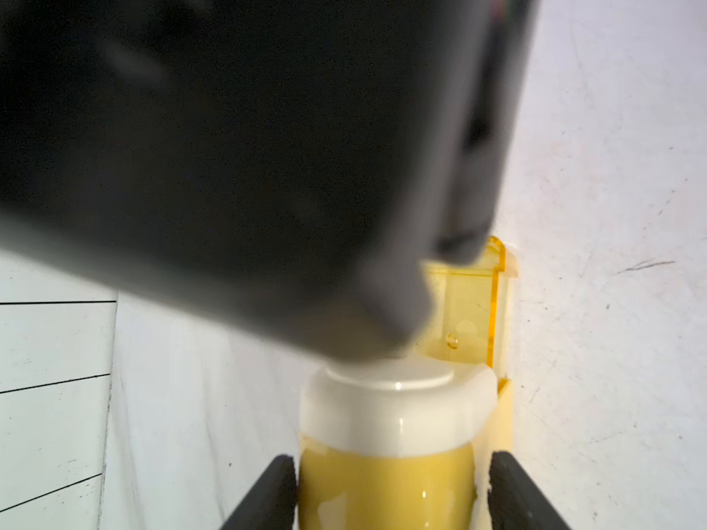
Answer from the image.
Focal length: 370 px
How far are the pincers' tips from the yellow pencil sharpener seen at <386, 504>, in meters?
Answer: Approximately 0.022 meters
